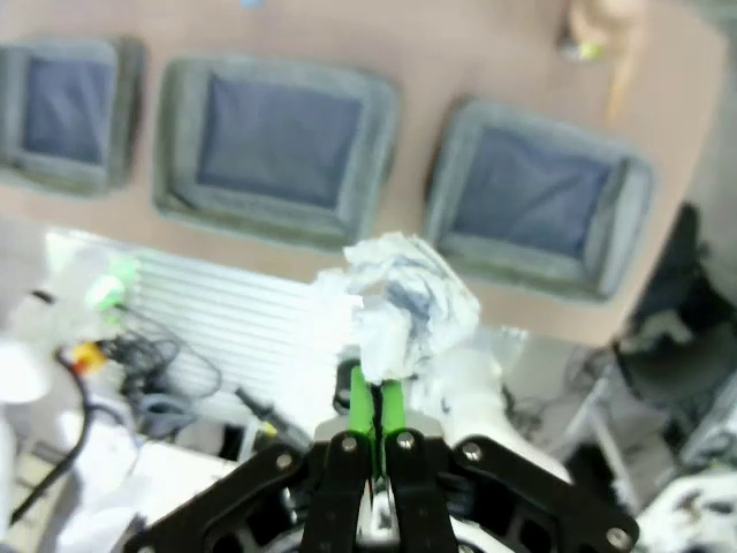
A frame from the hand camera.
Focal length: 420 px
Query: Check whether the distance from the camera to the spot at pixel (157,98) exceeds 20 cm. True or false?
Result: true
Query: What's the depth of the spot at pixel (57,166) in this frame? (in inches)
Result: 20.8 in
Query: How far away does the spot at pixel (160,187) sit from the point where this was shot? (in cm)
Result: 49.7 cm
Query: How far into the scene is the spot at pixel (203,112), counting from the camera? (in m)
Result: 0.501 m
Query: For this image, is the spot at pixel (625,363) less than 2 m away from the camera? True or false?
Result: true
